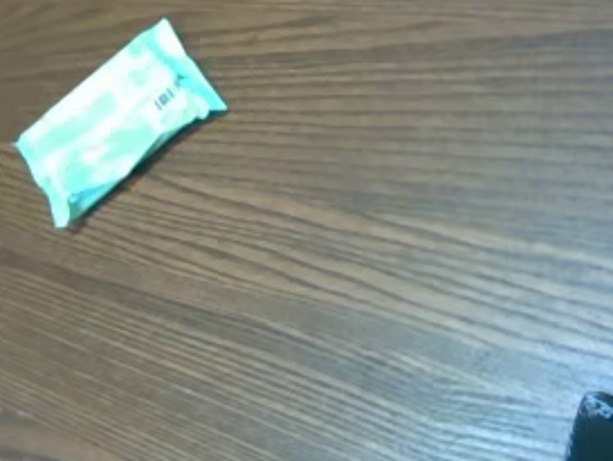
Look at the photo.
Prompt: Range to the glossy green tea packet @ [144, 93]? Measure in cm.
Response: about 46.3 centimetres

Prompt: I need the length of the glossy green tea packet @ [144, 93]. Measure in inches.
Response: about 4.9 inches

